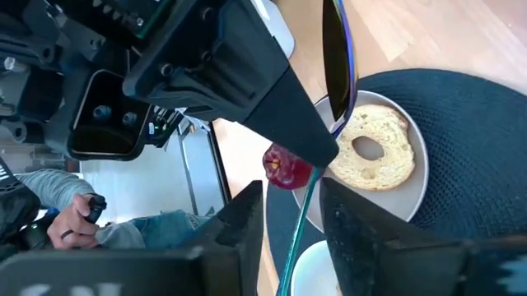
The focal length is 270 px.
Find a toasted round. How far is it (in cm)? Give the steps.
Position in the image: (375, 122)
Opposite edges: (365, 188), (389, 108)
Apparent span = √((389 - 365)² + (188 - 108)²) = 84 px
True span ≈ 9.6 cm
Distance from the camera = focal length · true span / apparent span = 270 · 9.6 / 84 = 30.9 cm
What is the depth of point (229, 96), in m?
0.106
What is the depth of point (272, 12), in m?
0.434
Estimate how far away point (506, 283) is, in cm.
3.5
